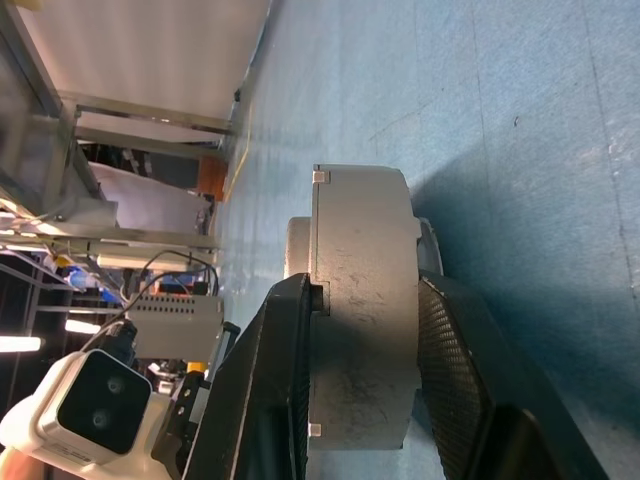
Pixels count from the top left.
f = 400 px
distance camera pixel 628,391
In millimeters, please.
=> 75 millimeters
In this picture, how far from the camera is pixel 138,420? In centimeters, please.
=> 20.3 centimeters
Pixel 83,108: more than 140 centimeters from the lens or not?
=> no
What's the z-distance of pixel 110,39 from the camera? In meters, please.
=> 0.751 meters
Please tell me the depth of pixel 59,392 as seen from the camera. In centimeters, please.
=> 19.0 centimeters
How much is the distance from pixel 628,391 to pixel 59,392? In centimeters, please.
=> 22.1 centimeters
